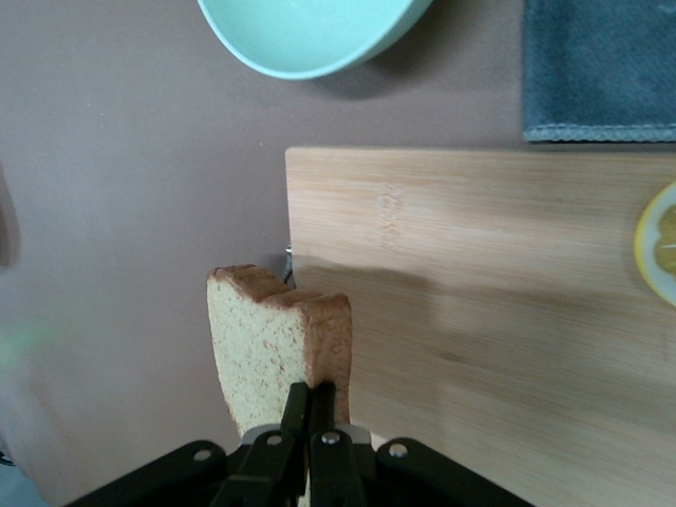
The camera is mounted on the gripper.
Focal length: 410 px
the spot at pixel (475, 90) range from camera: 0.187 meters
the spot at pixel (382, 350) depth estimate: 0.241 meters
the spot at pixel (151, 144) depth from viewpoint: 0.330 meters
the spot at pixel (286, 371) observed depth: 0.164 meters
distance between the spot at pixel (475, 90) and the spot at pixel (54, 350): 0.667 meters
